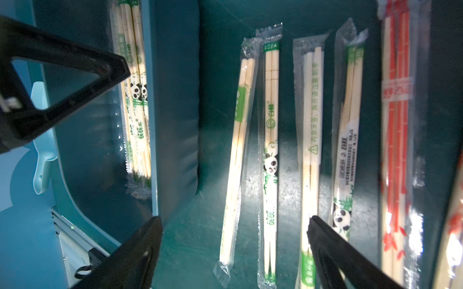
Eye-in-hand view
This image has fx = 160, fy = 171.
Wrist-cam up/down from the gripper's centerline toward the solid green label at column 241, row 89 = up
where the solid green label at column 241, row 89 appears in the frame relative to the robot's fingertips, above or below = above
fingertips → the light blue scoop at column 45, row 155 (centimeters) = 43.8
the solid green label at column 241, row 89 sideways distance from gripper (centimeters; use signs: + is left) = -0.8
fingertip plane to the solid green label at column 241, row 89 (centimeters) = 7.7
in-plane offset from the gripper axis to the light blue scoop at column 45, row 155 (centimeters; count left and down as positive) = 37.4, 8.6
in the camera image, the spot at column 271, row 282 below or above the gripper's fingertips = below
